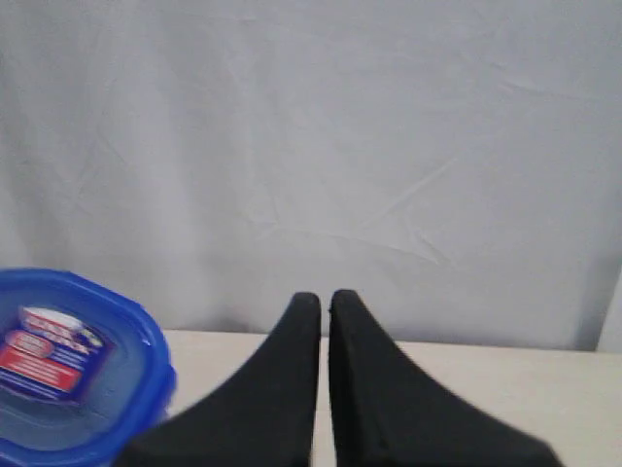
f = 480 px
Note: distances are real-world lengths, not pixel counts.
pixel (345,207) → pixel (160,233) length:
27.5 centimeters
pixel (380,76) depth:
60.6 centimeters
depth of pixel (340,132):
63.6 centimeters
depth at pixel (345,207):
67.5 centimeters
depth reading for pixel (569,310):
71.3 centimeters
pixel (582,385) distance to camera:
64.6 centimeters
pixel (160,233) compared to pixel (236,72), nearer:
pixel (236,72)
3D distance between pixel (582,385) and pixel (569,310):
11.1 centimeters
